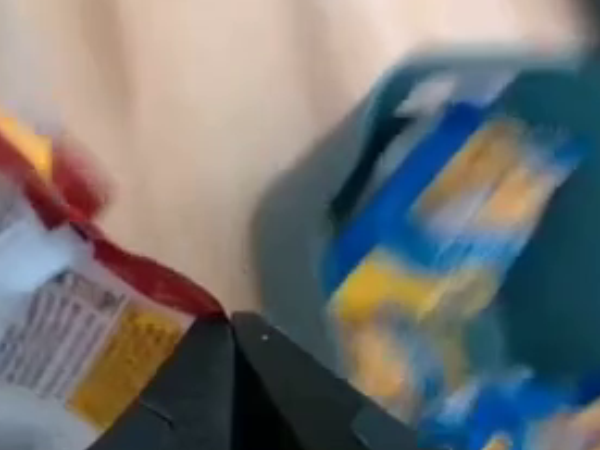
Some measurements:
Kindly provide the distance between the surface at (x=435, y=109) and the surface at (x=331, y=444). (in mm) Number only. 285
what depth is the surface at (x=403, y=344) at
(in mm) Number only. 341
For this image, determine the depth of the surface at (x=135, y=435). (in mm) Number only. 65
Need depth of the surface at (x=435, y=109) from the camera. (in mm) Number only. 336
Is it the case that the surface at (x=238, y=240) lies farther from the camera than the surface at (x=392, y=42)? no
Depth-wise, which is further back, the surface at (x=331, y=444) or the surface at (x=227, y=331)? surface at (x=227, y=331)
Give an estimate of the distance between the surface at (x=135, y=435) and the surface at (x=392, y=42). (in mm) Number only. 416
